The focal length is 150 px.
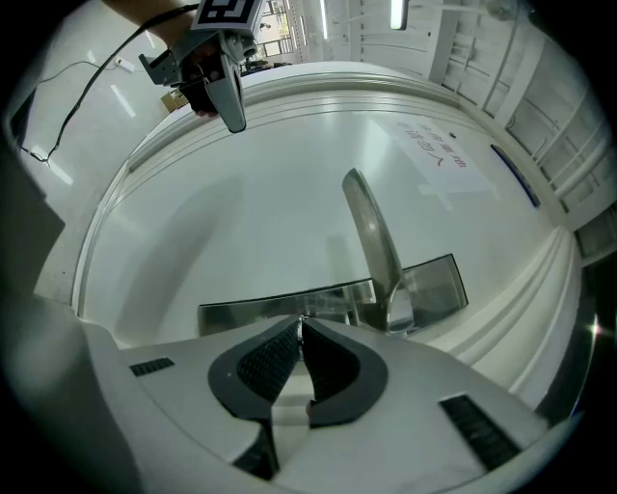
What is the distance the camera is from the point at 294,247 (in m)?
0.176

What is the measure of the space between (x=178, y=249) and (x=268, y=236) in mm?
165

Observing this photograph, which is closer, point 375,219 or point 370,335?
point 370,335

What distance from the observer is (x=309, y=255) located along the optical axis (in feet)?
0.559

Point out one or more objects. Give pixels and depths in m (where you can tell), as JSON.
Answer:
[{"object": "thin metal key", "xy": [301, 317]}, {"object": "plate", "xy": [250, 312], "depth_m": 0.145}]

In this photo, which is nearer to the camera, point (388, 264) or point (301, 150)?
point (388, 264)

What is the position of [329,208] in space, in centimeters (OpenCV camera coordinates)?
(3.0, -4.9, 19.3)

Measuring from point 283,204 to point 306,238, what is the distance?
6.6 cm

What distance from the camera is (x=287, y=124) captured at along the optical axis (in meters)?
0.305

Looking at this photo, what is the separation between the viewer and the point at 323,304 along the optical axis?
0.141 metres

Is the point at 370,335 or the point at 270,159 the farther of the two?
the point at 270,159

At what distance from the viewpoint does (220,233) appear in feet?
0.647

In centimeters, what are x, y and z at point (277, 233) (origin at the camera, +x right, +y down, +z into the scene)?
(-3.9, -1.4, 18.6)

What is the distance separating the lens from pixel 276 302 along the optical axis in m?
0.147

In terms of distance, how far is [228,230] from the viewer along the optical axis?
197 millimetres

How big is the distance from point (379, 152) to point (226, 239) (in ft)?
1.001

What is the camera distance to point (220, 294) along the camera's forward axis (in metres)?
0.161

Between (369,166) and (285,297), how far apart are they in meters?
0.240
